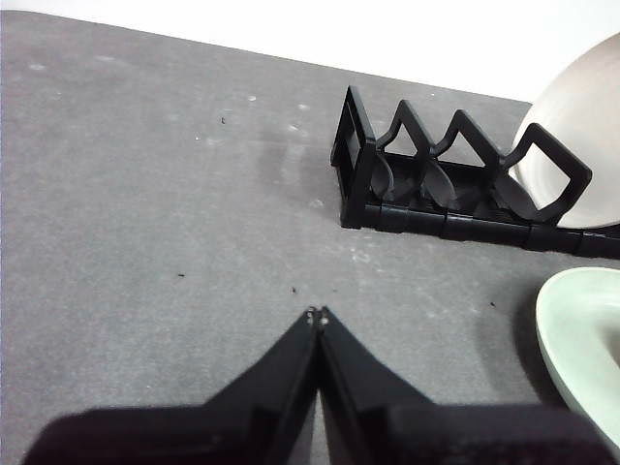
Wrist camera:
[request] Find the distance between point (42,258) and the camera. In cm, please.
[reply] Estimated at 26.8 centimeters.
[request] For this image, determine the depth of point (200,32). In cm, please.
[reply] 66.7 centimeters, roughly.
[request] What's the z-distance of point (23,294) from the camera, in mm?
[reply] Point (23,294) sits about 244 millimeters away.
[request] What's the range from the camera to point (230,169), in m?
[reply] Close to 0.394 meters.
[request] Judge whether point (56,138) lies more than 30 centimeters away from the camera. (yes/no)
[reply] Yes.
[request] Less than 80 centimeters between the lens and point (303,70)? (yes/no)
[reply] Yes.
